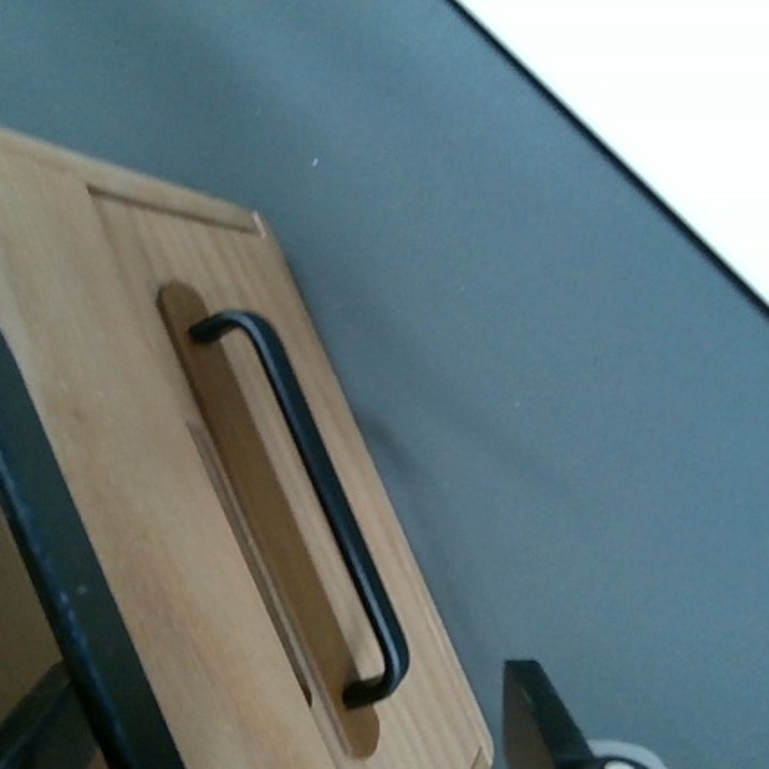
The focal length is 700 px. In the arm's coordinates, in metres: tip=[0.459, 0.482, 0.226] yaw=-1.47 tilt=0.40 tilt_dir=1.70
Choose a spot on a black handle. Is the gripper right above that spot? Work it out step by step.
Black handle: pixel (38, 524)
Going straight down, the gripper lands at: (495, 468)
Gap right in the picture ~ -0.047 m
Gap up in the picture ~ 0.037 m, after correcting for the viewing angle (in raw pixels, the point is below the landing spot)
Picture right, in the arm's axes = (cos(yaw), sin(yaw)) = (cos(-1.47), sin(-1.47)) = (0.101, -0.995)
Picture up, in the arm's axes = (-sin(yaw), cos(yaw)) = (0.995, 0.101)
Move = gap right * picture right + gap up * picture up = -0.047 * (0.101, -0.995) + 0.037 * (0.995, 0.101) = (0.032, 0.051) m
New position = tip + move = (0.459, 0.482) + (0.032, 0.051) = (0.491, 0.533) m
Distance to move = sqrt(0.032**2 + 0.051**2) = 0.060 m
Lined up (within 0.02 m)? 0.060 >= 0.02, so no
